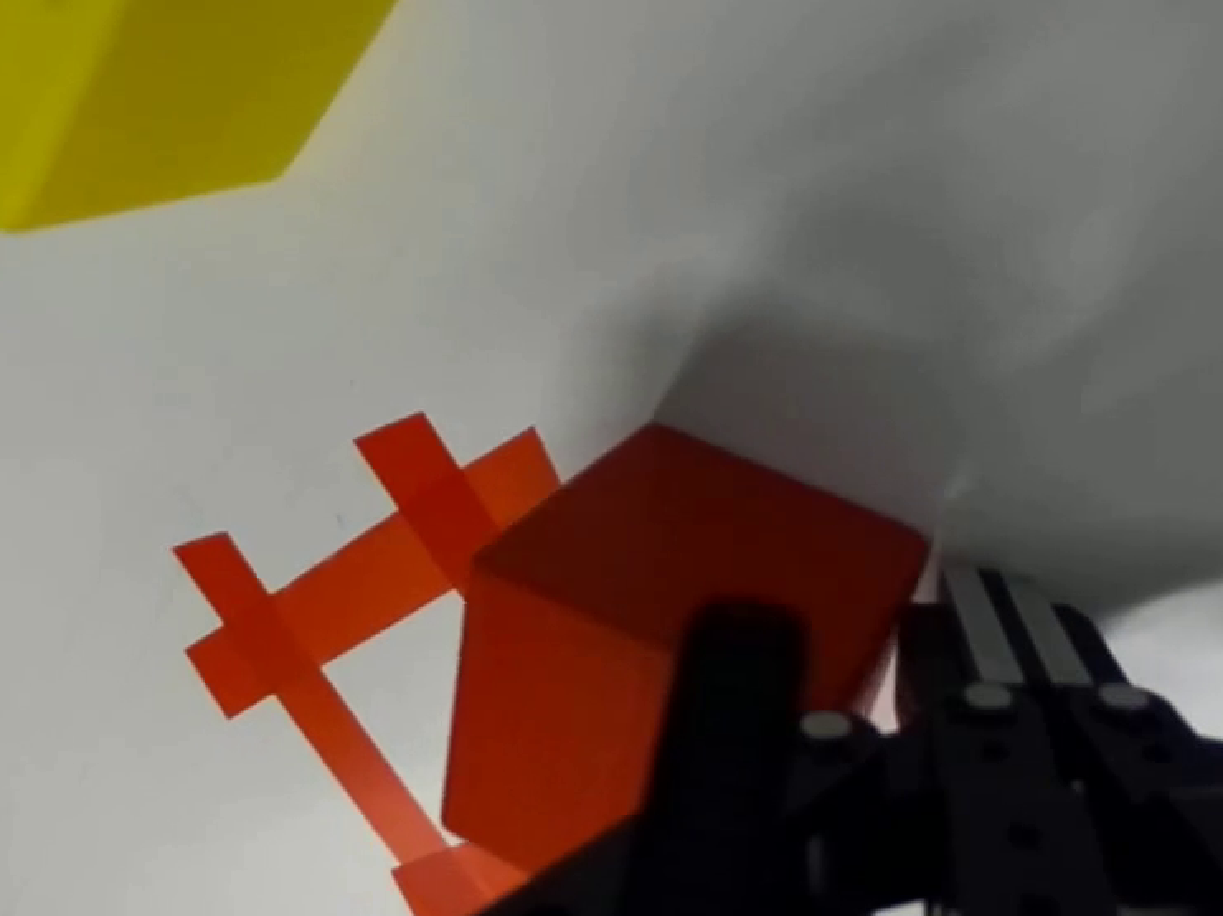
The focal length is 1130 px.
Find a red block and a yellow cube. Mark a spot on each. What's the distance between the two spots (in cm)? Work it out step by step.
Red block: at (679, 525), depth: about 16.2 cm
Yellow cube: at (106, 55), depth: about 13.0 cm
Difference across the image: about 8.4 cm
Depth difference = 16.2 - 13.0 = 3.2 cm
Straight-line distance = sqrt(difference across the image^2 + depth difference^2) = sqrt(8.4^2 + 3.2^2) = 9.0 cm
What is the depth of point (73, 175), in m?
0.15
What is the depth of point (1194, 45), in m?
0.13
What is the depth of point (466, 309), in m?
0.19
